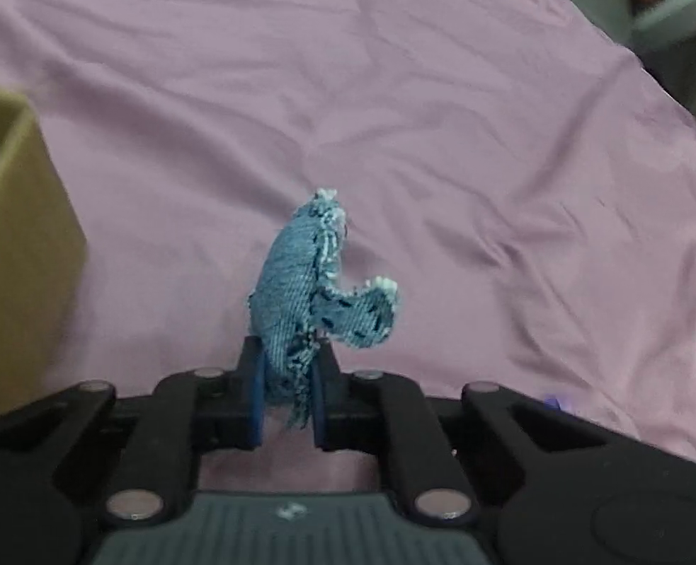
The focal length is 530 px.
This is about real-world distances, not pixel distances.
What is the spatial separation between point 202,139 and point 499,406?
0.173m

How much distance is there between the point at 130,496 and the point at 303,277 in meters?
0.079

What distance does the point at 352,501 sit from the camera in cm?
6.5

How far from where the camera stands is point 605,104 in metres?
0.335

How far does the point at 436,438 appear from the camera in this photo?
0.267 ft

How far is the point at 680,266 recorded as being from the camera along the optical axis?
309mm

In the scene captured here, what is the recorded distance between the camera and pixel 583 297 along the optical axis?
264mm

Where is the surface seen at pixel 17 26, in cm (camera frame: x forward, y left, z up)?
(19.0, 15.4, 11.8)

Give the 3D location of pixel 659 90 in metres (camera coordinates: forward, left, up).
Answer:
(0.382, -0.279, 0.157)

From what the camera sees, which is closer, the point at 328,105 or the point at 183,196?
the point at 183,196

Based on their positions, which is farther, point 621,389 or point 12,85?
point 621,389

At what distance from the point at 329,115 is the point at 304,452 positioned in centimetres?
15.9

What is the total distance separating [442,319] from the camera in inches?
9.06

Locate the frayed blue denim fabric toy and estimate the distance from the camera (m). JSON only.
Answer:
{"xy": [303, 292], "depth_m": 0.132}

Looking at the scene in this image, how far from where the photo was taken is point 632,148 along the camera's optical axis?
333 millimetres

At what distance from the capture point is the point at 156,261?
0.194m

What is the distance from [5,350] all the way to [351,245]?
14.8 cm

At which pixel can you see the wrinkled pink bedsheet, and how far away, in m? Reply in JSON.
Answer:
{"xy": [367, 51], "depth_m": 0.276}

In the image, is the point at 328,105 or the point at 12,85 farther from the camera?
the point at 328,105
